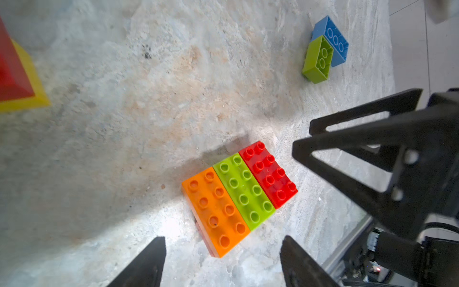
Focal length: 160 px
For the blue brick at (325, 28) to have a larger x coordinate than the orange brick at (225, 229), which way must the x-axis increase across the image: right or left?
right
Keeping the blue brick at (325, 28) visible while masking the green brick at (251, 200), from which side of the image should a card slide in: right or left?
left
